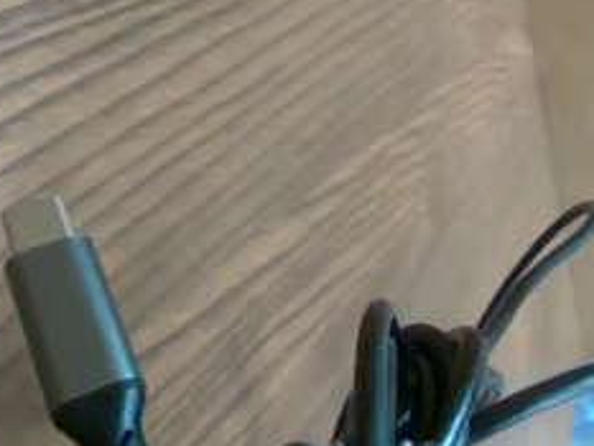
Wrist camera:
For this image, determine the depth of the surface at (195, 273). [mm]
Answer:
246mm
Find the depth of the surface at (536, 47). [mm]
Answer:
947mm
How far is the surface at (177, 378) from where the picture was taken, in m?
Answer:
0.233m
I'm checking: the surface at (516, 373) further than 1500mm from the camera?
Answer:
no
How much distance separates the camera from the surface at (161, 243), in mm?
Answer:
233mm
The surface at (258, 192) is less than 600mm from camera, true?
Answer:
yes
